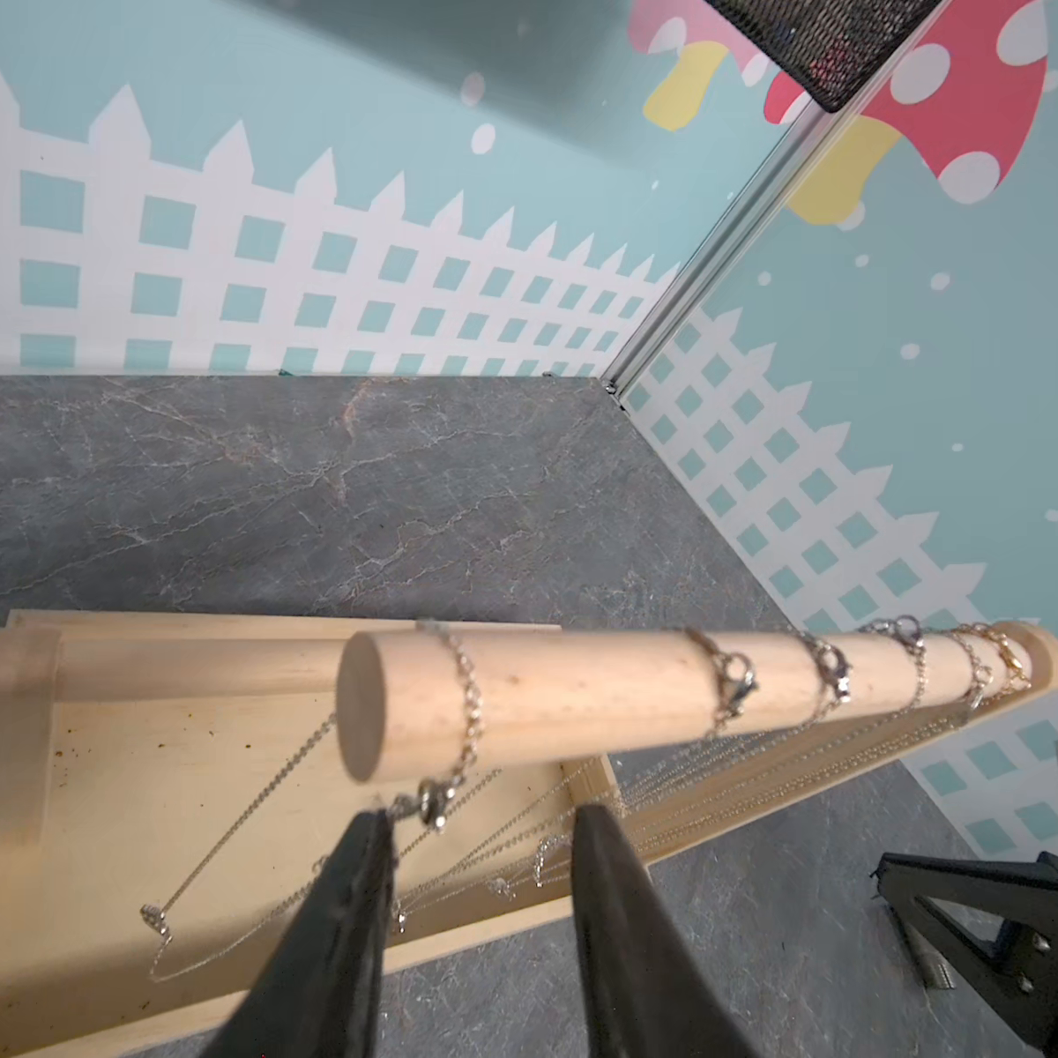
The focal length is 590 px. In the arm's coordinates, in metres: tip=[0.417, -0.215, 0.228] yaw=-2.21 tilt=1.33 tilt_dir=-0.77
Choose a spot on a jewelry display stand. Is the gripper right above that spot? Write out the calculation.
Jewelry display stand: pixel (137, 718)
Spot straight below the gripper: (470, 847)
Offset right in the image ≈ -0.069 m
Offset up in the image ≈ 0.108 m
Image right, in the arm's axes = (cos(yaw), sin(yaw)) = (cos(-2.21), sin(-2.21)) = (-0.597, -0.803)
Image up, in the arm's axes = (-sin(yaw), cos(yaw)) = (0.803, -0.597)
Move = offset right * image right + offset up * image up = -0.069 * (-0.597, -0.803) + 0.108 * (0.803, -0.597) = (0.128, -0.009) m
Target = tip + move = (0.417, -0.215) + (0.128, -0.009) = (0.545, -0.224) m
Length of the move = sqrt(0.128^2 + (-0.009)^2) = 0.128 m
Lined up (within 0.02 m)? 0.128 >= 0.02, so no
